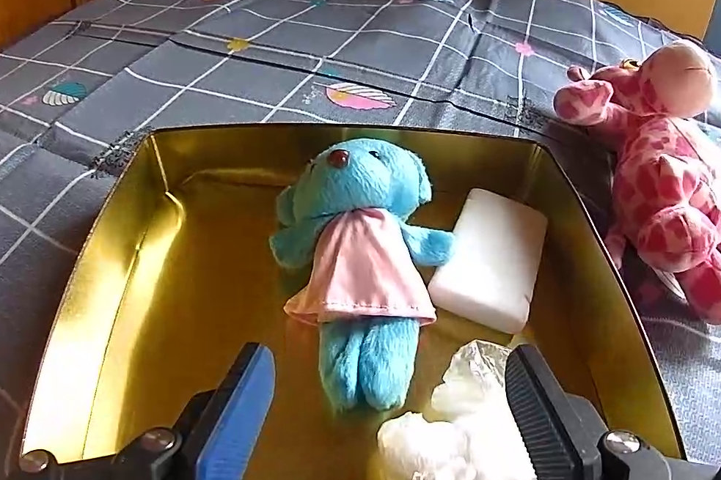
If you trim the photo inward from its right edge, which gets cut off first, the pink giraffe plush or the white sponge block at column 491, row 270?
the pink giraffe plush

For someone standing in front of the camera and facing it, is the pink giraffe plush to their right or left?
left

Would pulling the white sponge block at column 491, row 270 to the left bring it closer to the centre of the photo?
yes

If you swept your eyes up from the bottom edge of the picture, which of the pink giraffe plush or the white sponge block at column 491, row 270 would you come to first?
the white sponge block

